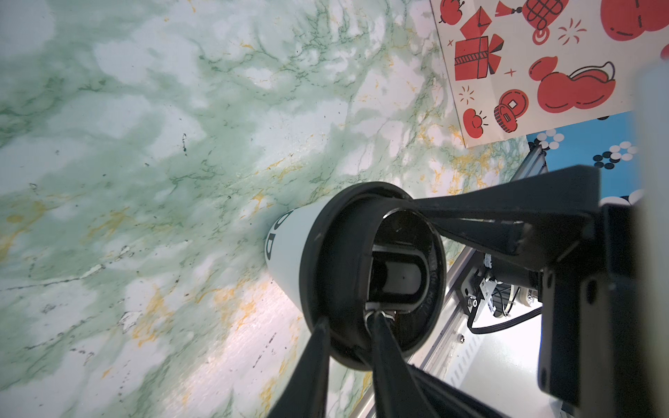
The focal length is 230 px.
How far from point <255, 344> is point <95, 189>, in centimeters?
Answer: 14.8 centimeters
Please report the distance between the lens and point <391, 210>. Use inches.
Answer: 4.2 inches
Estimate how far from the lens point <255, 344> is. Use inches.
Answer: 7.4 inches
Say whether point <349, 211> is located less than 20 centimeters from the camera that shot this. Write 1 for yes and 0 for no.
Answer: 1
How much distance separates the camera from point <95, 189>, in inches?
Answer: 5.6 inches
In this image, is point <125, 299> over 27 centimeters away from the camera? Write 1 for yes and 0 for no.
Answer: 0
